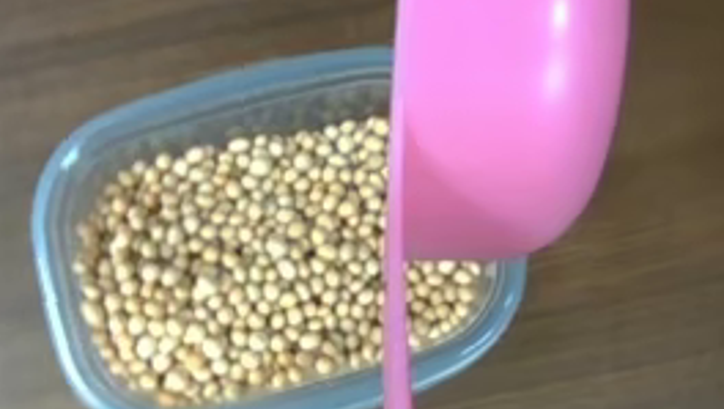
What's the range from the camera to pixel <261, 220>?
It's about 0.326 meters away.
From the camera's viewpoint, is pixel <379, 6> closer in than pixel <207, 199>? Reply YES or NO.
NO
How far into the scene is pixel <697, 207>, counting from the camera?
The camera is 0.374 meters from pixel <697, 207>.
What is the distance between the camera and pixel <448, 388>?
It's 0.360 meters away.
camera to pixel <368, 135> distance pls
Looks like 0.341 meters.
